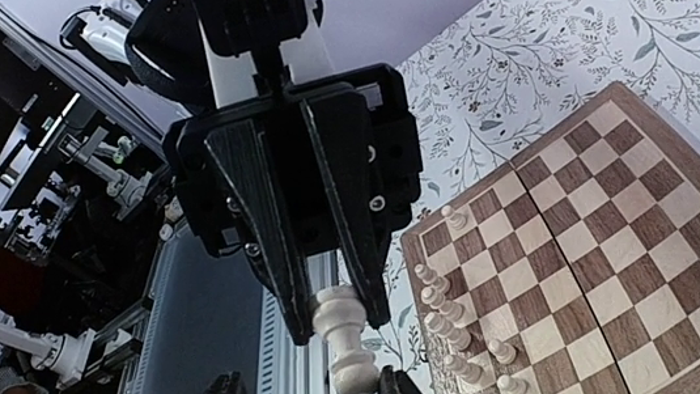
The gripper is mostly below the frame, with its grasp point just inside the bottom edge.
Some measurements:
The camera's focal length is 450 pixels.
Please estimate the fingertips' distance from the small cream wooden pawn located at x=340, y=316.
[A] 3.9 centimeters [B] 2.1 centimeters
[B] 2.1 centimeters
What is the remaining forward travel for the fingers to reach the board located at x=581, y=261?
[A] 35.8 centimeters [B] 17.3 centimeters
[B] 17.3 centimeters
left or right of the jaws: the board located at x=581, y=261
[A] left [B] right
[B] right
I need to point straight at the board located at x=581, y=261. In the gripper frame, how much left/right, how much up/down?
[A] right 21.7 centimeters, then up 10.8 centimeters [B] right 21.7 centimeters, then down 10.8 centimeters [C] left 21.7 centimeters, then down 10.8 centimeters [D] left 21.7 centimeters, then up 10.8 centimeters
[B] right 21.7 centimeters, then down 10.8 centimeters
